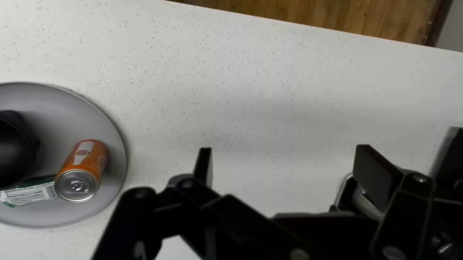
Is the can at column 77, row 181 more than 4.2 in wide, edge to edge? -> no
